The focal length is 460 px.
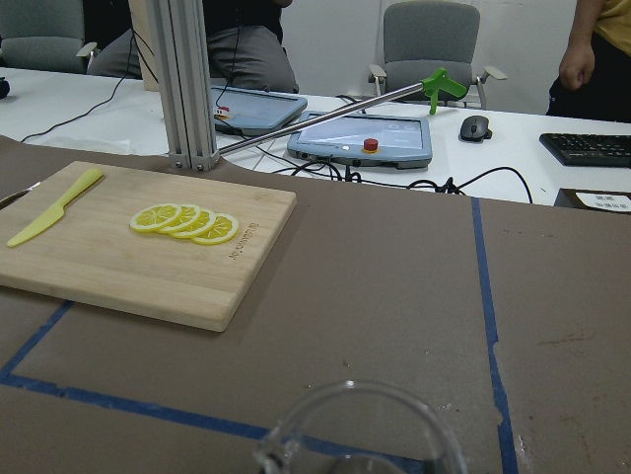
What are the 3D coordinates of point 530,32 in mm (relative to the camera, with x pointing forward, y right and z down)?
(2187, 1030, -978)

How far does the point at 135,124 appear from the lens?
109.1cm

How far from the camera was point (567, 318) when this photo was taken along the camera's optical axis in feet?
1.44

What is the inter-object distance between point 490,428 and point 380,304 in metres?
0.15

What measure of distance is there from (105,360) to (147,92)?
1087mm

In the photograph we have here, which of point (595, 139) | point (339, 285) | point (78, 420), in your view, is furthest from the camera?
point (595, 139)

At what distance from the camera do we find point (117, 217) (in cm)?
53.2

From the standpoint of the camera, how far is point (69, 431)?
331 millimetres

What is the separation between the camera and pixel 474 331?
16.62 inches

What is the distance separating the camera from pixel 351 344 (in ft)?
1.33

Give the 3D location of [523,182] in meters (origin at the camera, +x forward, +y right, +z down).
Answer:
(0.884, 0.400, -0.103)

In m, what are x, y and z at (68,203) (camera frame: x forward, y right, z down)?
(0.552, -0.301, -0.038)

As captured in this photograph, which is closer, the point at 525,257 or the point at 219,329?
the point at 219,329

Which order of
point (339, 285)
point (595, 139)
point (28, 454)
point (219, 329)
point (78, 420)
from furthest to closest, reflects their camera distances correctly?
point (595, 139)
point (339, 285)
point (219, 329)
point (78, 420)
point (28, 454)

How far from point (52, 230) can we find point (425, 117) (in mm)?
929

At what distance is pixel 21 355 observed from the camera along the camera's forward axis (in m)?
0.39

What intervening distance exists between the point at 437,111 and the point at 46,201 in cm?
96.9

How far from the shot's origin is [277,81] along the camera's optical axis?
1.38 metres

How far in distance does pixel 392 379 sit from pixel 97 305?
282 millimetres

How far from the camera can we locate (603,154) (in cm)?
96.3

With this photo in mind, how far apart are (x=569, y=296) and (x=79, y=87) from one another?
136.1 centimetres

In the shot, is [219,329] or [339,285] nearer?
[219,329]
